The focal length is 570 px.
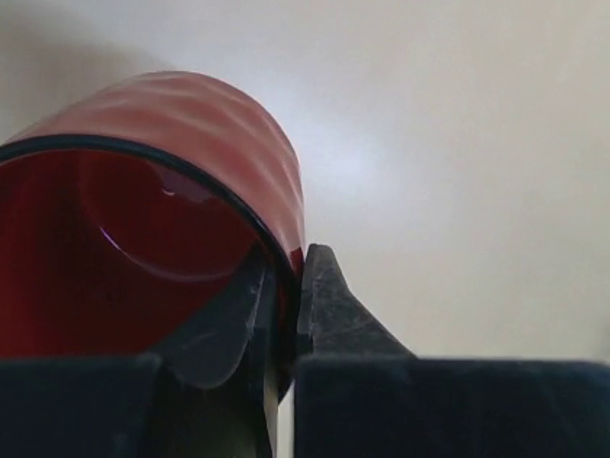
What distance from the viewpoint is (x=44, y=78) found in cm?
23.4

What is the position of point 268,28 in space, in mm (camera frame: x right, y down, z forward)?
(-18, -98, 271)

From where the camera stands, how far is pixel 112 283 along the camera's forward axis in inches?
7.54

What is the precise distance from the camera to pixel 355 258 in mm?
348

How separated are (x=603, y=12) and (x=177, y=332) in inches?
15.84

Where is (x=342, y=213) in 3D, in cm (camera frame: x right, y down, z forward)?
(2.2, -0.9, 33.2)

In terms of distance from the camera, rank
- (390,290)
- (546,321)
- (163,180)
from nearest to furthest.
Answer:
(163,180), (390,290), (546,321)

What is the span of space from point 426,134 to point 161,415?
31.5cm

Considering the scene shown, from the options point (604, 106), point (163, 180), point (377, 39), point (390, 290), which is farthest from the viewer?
point (604, 106)

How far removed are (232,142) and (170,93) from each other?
25mm

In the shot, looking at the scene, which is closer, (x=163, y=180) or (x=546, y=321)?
(x=163, y=180)

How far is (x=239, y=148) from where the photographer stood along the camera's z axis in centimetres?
13.9

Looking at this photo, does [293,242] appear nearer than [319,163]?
Yes

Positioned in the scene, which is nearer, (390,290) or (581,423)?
(581,423)

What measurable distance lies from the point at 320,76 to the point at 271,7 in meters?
0.044

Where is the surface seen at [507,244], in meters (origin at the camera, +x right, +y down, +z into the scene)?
(0.148, 0.011, 0.412)

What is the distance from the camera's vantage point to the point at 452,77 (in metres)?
0.334

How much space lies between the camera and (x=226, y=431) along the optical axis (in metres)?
0.063

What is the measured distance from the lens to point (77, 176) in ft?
0.608

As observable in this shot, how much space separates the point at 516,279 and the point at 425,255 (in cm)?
10.1

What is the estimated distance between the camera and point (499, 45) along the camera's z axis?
343 mm

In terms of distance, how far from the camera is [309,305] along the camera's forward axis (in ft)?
0.327

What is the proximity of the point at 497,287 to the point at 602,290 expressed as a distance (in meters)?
0.136
